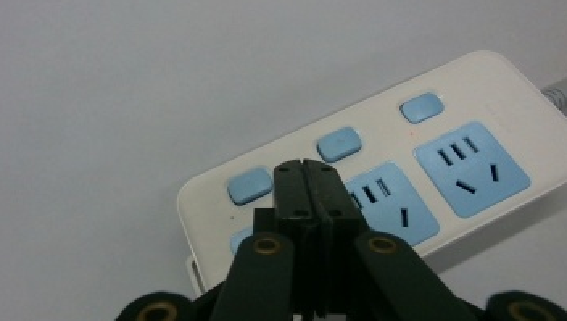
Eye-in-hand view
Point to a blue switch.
(250,186)
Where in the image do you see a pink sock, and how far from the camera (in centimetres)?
not in the image
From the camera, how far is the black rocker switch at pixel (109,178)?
no black rocker switch in this image
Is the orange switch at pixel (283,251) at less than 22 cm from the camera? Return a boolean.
not in this picture
